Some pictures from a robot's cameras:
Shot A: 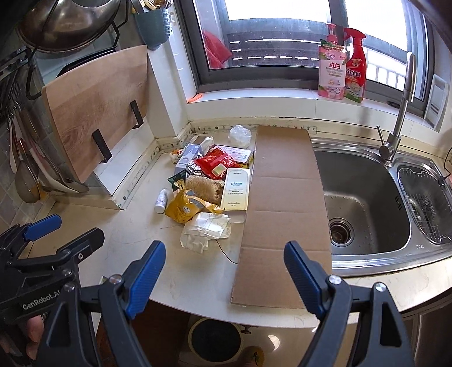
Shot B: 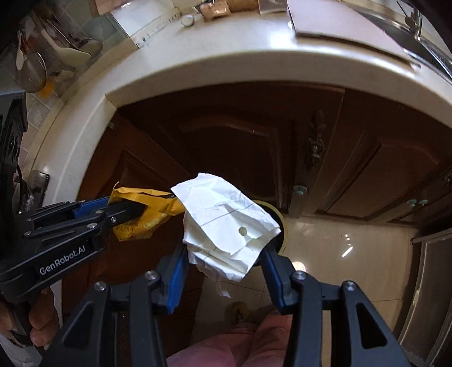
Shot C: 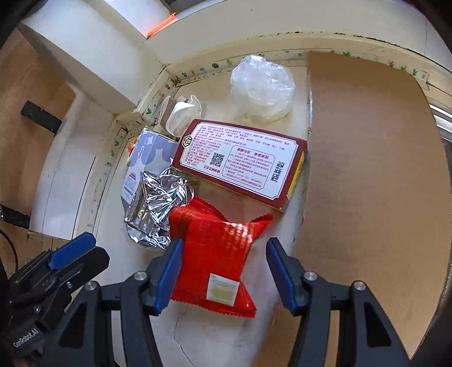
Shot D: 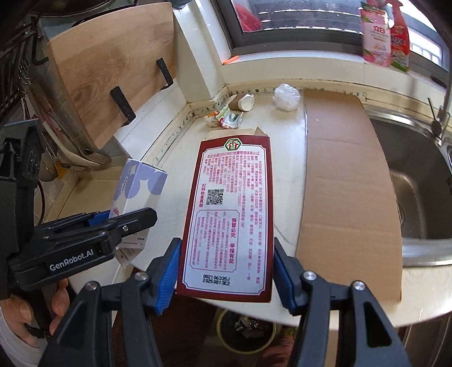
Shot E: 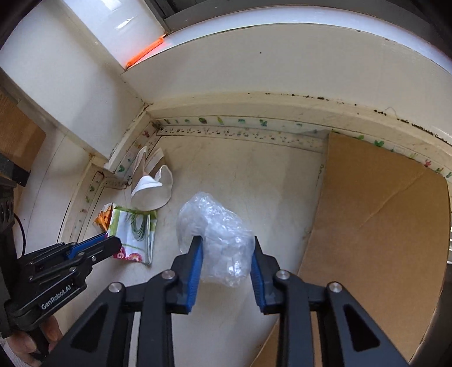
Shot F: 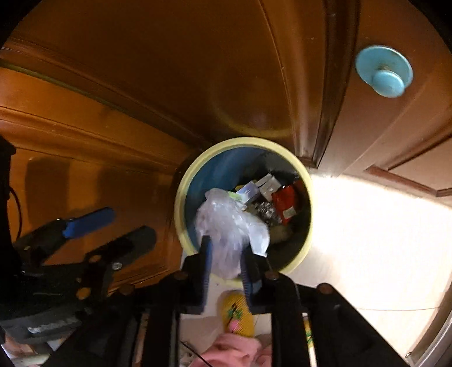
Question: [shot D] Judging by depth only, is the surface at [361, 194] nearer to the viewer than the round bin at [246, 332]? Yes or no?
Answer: Yes.

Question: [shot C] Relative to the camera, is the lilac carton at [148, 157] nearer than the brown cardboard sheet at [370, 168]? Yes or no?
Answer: No.

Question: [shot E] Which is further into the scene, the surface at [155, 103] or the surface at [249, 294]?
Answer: The surface at [155, 103], it's more distant.

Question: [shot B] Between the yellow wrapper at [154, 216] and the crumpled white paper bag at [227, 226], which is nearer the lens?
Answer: That's the crumpled white paper bag.

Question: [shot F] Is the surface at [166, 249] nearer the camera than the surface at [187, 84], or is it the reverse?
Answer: I'd say the surface at [187, 84].

